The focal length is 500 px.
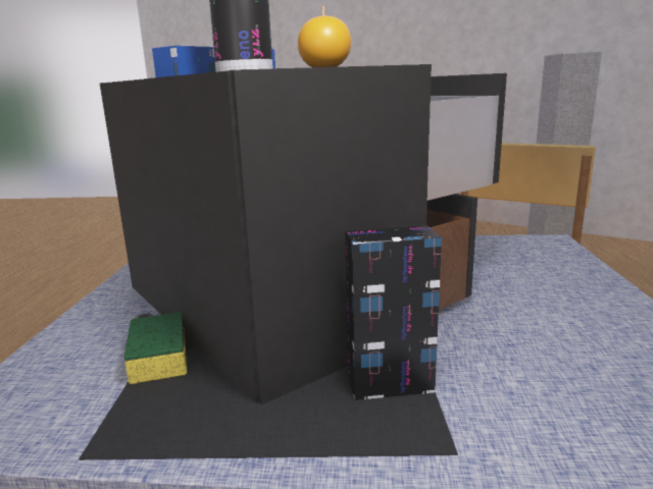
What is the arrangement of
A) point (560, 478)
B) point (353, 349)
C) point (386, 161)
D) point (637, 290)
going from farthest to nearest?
1. point (637, 290)
2. point (386, 161)
3. point (353, 349)
4. point (560, 478)

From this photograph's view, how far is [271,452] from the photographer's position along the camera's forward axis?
472 mm

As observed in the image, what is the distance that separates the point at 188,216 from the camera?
586 mm

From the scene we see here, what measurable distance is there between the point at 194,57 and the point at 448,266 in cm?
45.0

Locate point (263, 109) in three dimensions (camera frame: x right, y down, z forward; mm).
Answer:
(-58, -125, 462)

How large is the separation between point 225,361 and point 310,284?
0.144 meters

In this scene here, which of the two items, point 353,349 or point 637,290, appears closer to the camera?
point 353,349

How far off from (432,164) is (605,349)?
31.4 centimetres

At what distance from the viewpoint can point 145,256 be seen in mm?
763

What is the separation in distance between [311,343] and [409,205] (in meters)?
0.204

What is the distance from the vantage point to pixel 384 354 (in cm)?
53.3

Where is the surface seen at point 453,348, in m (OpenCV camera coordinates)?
(0.162, 0.134, 0.650)

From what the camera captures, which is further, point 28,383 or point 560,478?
point 28,383

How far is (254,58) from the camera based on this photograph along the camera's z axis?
0.579 meters

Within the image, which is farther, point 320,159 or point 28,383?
point 28,383

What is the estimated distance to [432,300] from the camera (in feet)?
1.712

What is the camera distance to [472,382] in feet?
1.898

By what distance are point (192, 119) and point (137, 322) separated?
0.292 meters

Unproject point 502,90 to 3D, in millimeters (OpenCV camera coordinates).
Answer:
(241, -212, 701)

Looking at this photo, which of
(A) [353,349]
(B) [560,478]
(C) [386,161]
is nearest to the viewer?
(B) [560,478]

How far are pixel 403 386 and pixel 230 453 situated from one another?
196mm

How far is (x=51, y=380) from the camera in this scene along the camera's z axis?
599 millimetres

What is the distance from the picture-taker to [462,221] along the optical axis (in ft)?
2.354
